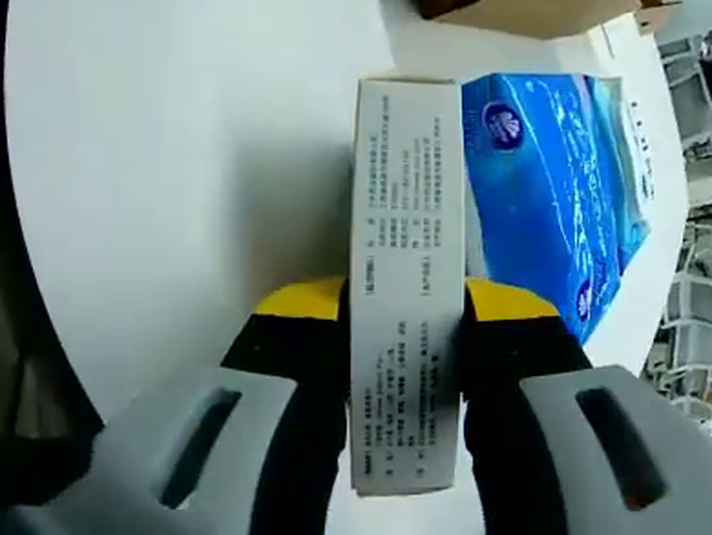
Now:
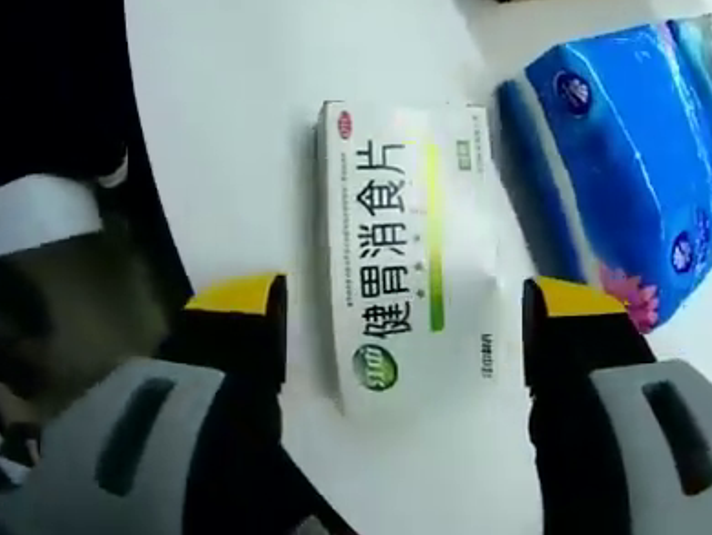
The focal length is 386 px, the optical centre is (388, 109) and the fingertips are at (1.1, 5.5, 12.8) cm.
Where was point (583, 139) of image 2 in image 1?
[505, 175]
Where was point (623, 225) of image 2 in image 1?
[534, 266]
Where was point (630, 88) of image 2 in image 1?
[551, 132]
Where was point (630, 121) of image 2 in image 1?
[551, 164]
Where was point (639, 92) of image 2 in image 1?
[560, 137]
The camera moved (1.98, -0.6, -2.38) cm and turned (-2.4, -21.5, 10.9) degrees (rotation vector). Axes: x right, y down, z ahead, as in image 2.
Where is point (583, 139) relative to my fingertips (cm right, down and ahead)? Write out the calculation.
Same point in image 1: (505, 175)
Lens distortion: too large to triangulate
Depth by eye ≈ 14.4 cm
Right of the camera ≈ 8.0 cm
Down from the camera ≈ 1.3 cm
Offset = (right, down, depth) - fingertips = (8.0, 1.3, 14.4) - (1.1, 5.5, 12.8) = (6.9, -4.2, 1.6) cm
Would closing now pinch that exact spot? no
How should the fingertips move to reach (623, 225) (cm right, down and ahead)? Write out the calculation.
Same point in image 1: (534, 266)
Lens distortion: too large to triangulate
Depth by eye ≈ 13.3 cm
Right of the camera ≈ 9.7 cm
Down from the camera ≈ 4.8 cm
Offset = (right, down, depth) - fingertips = (9.7, 4.8, 13.3) - (1.1, 5.5, 12.8) = (8.6, -0.7, 0.5) cm
Would closing now pinch that exact spot? no
